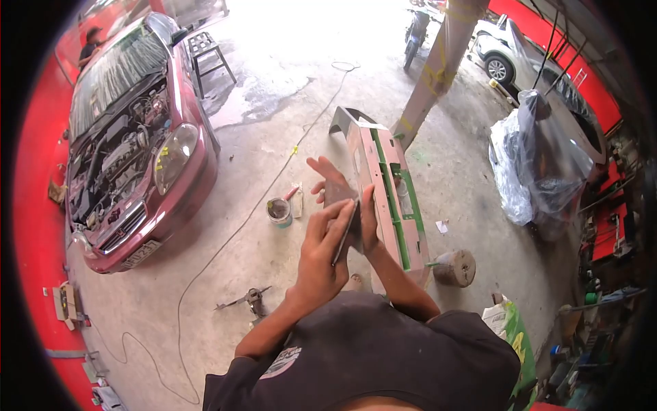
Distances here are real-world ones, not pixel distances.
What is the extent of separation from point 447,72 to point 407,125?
450 millimetres

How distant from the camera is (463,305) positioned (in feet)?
4.791

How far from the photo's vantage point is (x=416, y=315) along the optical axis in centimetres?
38.2

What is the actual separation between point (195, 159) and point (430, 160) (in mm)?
2165

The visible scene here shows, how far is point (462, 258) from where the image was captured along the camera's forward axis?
1.361m

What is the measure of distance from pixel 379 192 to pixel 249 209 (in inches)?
44.57

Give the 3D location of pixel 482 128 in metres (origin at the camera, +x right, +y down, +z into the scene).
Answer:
(2.538, -1.385, 2.757)

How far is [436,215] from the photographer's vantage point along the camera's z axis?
5.881 ft

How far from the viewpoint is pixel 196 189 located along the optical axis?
1183mm

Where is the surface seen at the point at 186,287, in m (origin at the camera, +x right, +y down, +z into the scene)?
(-1.219, 0.642, 1.338)

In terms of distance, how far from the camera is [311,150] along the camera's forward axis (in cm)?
186.4

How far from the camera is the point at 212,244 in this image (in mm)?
1519

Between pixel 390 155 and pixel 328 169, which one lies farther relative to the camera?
pixel 390 155

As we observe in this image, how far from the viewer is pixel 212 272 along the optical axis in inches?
56.16

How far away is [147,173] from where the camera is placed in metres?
0.873

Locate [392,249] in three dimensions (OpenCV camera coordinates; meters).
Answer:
(0.254, 0.171, 0.887)

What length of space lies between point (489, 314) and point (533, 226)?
281.0cm

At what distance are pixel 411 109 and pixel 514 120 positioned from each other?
316.5 centimetres

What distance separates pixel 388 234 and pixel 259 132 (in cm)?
162.4
